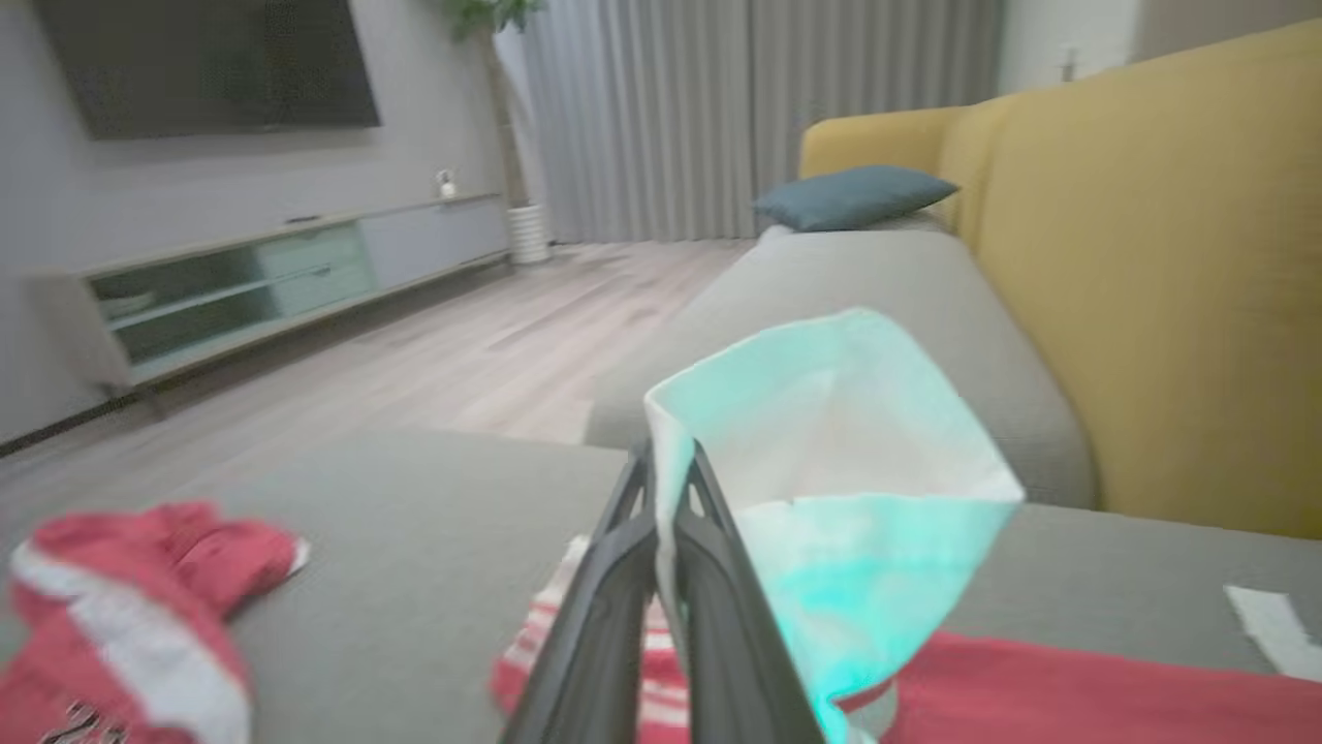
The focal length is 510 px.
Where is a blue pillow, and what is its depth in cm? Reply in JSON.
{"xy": [847, 199], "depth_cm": 145.7}
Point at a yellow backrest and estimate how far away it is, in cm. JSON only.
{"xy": [1150, 234], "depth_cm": 44.7}
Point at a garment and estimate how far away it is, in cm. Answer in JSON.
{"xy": [126, 673], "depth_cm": 25.1}
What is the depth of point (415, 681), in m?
0.25
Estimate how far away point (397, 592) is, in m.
0.31
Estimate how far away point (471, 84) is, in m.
3.17
